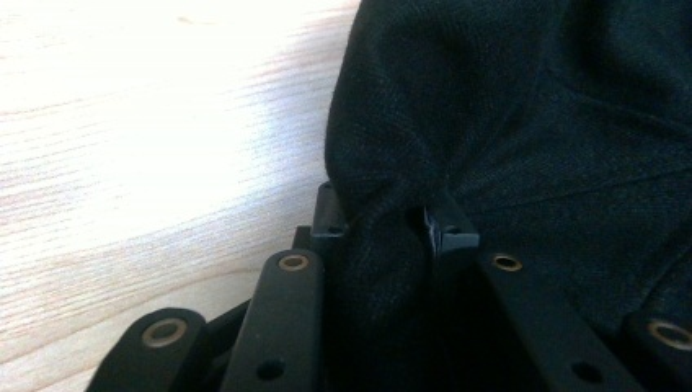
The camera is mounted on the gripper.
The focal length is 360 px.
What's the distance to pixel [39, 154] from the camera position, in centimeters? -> 12.3 centimeters
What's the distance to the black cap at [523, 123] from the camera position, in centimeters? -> 13.5 centimeters
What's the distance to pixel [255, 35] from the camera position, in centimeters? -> 14.1 centimeters
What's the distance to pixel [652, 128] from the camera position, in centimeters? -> 14.7 centimeters
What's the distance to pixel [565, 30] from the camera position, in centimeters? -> 15.8 centimeters
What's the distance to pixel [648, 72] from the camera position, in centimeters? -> 14.3 centimeters
